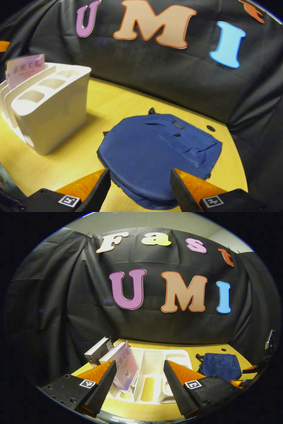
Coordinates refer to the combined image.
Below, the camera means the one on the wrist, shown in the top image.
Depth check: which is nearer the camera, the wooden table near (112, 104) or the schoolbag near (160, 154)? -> The schoolbag, by the look of it.
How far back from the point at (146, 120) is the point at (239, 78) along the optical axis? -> My estimate is 68mm.
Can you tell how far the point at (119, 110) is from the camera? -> Its depth is about 488mm.
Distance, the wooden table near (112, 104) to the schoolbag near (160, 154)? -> Around 336mm.
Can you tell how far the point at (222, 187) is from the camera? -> It's roughly 205mm from the lens.
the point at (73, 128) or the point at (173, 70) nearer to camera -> The closer one is the point at (73, 128).
